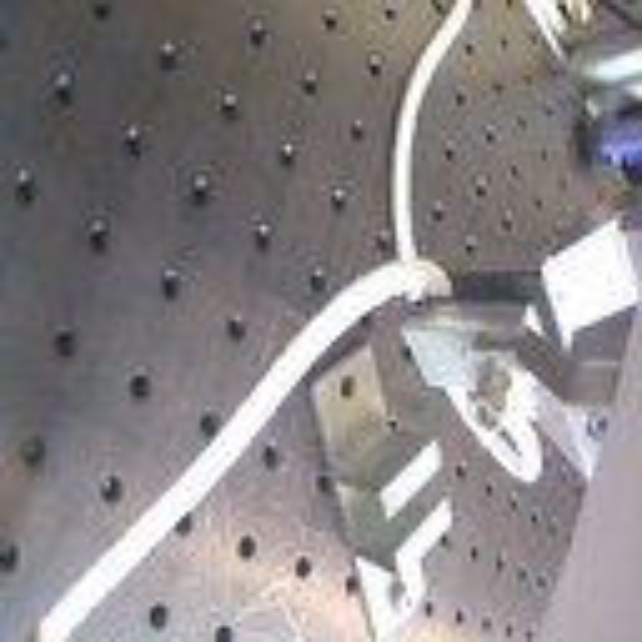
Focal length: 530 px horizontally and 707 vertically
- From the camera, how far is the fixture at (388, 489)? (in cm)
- 16.9 centimeters.
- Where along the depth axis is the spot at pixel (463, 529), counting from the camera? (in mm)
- 234 millimeters.
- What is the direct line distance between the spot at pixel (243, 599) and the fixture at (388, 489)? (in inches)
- 2.2 inches.
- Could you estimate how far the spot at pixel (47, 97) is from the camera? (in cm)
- 13.4 centimeters.
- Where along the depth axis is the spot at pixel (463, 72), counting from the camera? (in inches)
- 9.5 inches.
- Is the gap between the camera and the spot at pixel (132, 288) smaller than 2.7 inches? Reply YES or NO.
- NO.
